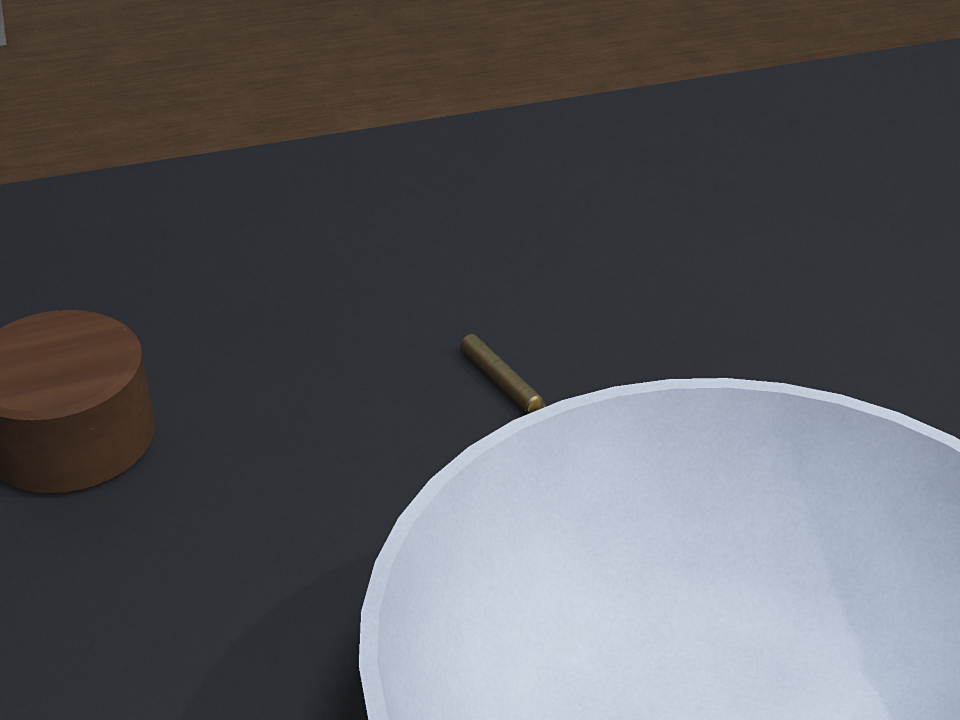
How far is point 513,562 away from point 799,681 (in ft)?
0.194

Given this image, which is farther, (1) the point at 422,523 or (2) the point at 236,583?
(2) the point at 236,583

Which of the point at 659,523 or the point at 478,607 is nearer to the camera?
the point at 478,607

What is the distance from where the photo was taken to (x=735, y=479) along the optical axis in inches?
11.48

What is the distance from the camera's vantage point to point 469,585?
27.0cm

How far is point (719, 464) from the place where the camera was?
292 mm

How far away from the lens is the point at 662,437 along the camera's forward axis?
290mm

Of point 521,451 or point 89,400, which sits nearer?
point 521,451

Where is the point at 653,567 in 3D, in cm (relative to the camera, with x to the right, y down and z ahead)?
(3.5, 4.2, 29.0)

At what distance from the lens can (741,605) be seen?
0.946 feet

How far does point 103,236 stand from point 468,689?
200 millimetres

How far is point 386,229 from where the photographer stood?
40.6 cm

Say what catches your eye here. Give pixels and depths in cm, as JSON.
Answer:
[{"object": "cylinder", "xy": [71, 401], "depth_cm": 31.0}]

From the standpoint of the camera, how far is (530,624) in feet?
0.910

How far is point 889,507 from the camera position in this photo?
0.926 feet

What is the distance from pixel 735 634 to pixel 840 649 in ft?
0.066

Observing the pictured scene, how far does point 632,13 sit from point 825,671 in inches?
83.73

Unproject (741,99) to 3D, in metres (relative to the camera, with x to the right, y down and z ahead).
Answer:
(0.084, -0.084, 0.465)
